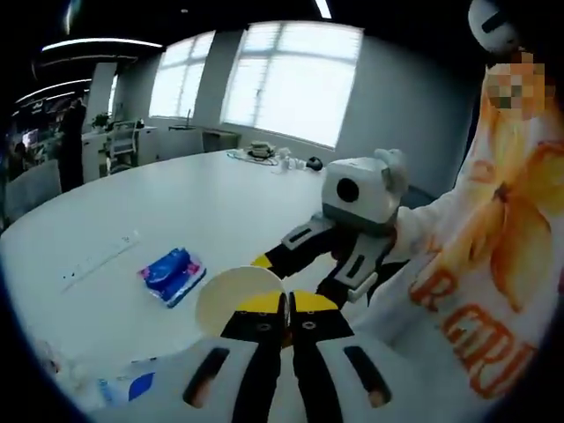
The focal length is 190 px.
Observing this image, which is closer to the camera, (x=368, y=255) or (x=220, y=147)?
(x=368, y=255)

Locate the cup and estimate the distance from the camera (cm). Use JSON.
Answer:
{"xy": [231, 298], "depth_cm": 12.2}

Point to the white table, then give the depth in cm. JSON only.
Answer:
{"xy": [220, 203], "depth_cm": 65.3}

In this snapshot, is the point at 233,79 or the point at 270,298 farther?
the point at 233,79

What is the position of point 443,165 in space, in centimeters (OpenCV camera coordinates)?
(196.6, -55.6, 167.8)

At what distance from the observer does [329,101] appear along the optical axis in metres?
1.96

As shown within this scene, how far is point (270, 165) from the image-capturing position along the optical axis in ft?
4.30

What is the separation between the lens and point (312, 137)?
2.19 meters

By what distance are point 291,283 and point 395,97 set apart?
2314 mm

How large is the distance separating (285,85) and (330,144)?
0.99 m

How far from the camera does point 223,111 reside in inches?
94.94

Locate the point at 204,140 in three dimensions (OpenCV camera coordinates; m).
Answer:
(-1.044, -0.863, 2.056)

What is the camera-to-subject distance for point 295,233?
195 mm

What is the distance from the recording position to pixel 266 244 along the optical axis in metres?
0.51

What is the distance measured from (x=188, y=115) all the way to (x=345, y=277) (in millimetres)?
3436

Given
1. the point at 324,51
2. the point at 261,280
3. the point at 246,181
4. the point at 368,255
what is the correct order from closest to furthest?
the point at 261,280 → the point at 368,255 → the point at 246,181 → the point at 324,51

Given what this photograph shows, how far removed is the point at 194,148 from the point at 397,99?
7.379 ft

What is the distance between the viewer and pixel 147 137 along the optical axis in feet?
7.67

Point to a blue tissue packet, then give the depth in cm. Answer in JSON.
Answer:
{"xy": [167, 273], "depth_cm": 29.4}

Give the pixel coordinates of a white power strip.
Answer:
(97, 260)

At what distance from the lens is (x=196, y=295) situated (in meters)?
0.30
